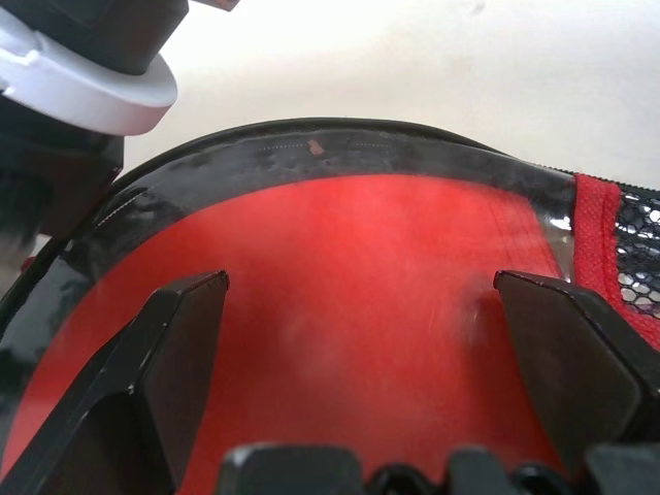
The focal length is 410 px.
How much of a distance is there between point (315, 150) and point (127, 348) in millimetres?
88

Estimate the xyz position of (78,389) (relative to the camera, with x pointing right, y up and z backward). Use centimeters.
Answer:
(-3.7, -2.1, -6.0)

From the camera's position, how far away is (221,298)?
10.0 cm

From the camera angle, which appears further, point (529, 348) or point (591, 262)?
point (591, 262)

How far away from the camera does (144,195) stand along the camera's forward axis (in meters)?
0.124

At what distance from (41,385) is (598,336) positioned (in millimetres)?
124

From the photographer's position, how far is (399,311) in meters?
0.105

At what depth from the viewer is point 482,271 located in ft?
0.355

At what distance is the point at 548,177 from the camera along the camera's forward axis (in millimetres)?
118

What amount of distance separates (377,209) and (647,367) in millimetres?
74

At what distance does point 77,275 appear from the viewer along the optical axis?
11.3 centimetres

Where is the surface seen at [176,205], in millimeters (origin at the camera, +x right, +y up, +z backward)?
(-47, 14, -124)

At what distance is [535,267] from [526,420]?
0.038 meters

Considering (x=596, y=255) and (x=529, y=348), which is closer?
(x=529, y=348)

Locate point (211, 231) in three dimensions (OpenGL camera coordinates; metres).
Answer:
(-0.035, 0.006, -0.121)

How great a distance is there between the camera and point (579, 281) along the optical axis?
109 millimetres

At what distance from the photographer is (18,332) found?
0.107 metres

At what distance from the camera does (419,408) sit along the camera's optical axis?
0.094 m

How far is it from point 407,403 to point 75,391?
2.66 inches

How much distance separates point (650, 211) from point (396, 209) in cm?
7.1
